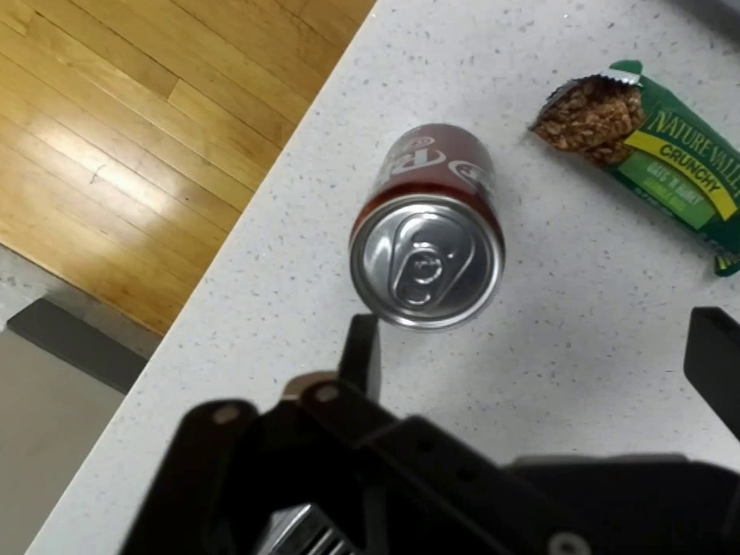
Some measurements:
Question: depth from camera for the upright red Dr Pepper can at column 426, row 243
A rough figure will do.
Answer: 8 inches

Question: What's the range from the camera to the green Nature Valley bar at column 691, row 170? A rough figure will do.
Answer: 10 inches

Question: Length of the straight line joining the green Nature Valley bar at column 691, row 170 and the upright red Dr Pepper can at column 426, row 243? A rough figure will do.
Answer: 5 inches

